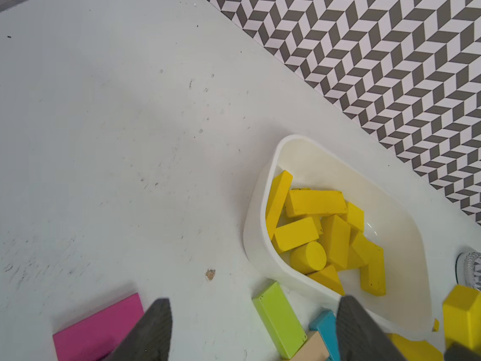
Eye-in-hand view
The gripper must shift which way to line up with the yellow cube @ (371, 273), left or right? right
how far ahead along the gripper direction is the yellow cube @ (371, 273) 7.9 inches
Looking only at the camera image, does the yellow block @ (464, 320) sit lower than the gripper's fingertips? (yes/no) yes
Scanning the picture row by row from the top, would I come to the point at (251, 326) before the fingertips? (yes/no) no
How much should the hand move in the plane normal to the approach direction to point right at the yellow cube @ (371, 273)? 6.9 inches right, 8.9 inches down
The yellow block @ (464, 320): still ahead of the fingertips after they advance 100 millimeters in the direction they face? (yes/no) no
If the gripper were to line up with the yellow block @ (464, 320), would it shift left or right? right
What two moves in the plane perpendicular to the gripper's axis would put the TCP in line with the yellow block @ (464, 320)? 5.6 inches right, 3.4 inches down
